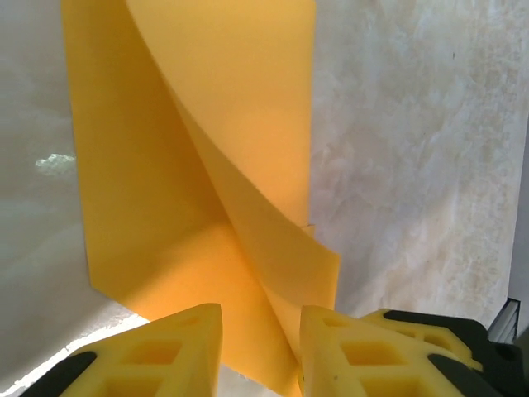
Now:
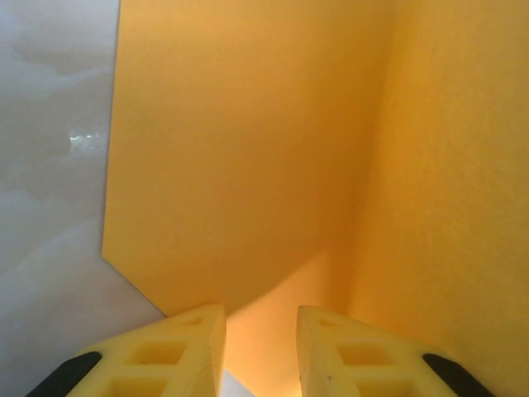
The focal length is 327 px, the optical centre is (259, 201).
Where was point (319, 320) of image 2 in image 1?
on the gripper
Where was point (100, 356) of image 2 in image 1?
on the gripper
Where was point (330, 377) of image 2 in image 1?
on the gripper
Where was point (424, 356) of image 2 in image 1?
on the gripper
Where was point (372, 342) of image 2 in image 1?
on the gripper
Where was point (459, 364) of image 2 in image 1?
on the gripper
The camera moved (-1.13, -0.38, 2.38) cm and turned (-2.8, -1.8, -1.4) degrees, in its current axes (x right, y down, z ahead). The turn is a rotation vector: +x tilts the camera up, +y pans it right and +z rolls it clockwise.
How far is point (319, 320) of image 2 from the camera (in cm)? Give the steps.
In image 1: it moves with the camera, so can't triangulate
Estimated depth ≈ 7.9 cm
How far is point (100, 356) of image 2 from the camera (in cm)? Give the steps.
In image 1: it moves with the camera, so can't triangulate
Estimated depth ≈ 6.2 cm
